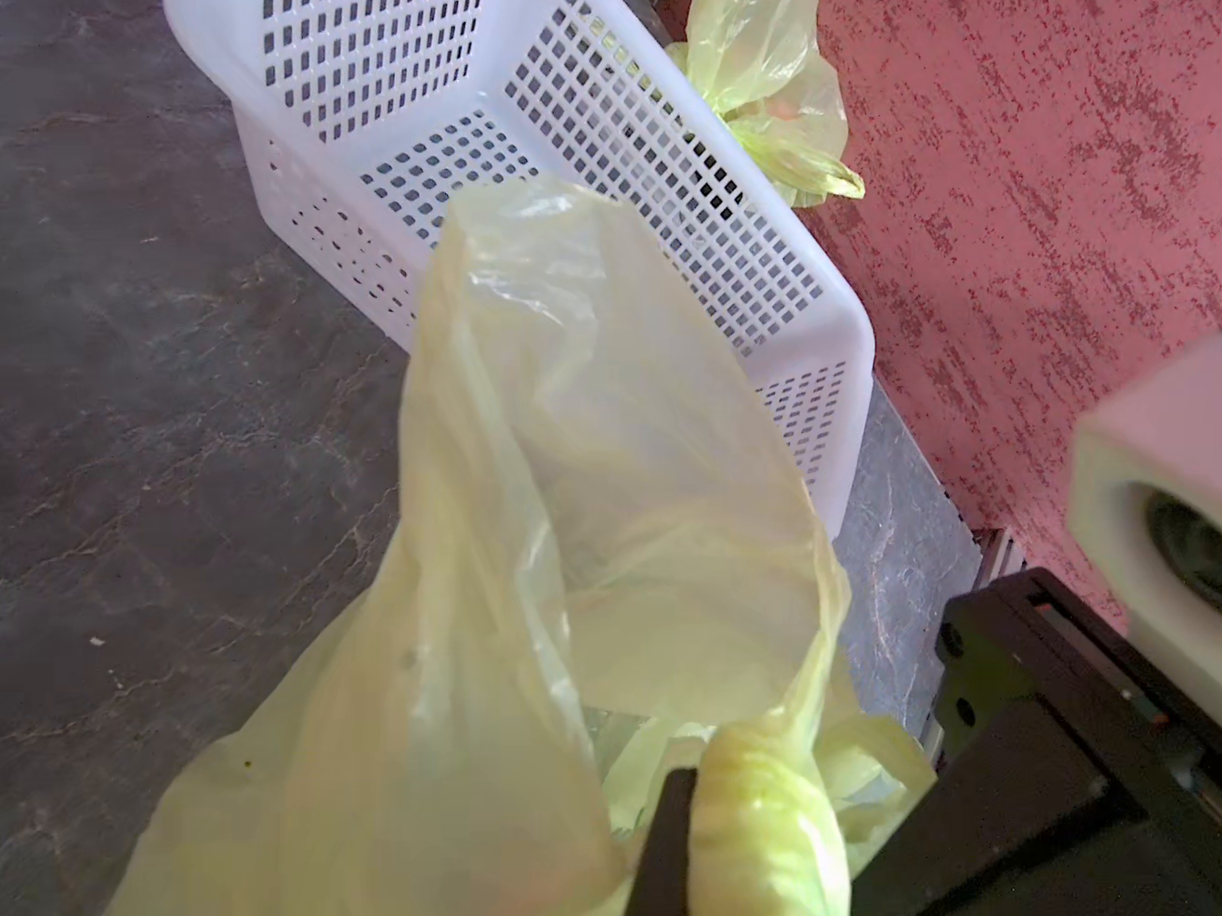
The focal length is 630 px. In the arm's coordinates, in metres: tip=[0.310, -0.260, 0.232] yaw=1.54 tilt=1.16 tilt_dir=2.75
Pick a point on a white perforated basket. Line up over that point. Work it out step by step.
White perforated basket: at (426, 54)
Going straight down, the gripper lands at: (702, 796)
Gap right in the picture ≈ -0.068 m
Gap up in the picture ≈ 0.357 m
Picture right, in the arm's axes = (cos(yaw), sin(yaw)) = (cos(1.54), sin(1.54)) = (0.031, 1.000)
Picture up, in the arm's axes = (-sin(yaw), cos(yaw)) = (-1.000, 0.031)
Move = gap right × picture right + gap up × picture up = -0.068 × (0.031, 1.000) + 0.357 × (-1.000, 0.031) = (-0.359, -0.057) m
New position = tip + move = (0.310, -0.260) + (-0.359, -0.057) = (-0.049, -0.317) m
Length of the move = √((-0.359)² + (-0.057)²) = 0.363 m
Lined up before moving (within 0.02 m)? 0.363 ≥ 0.02, so no
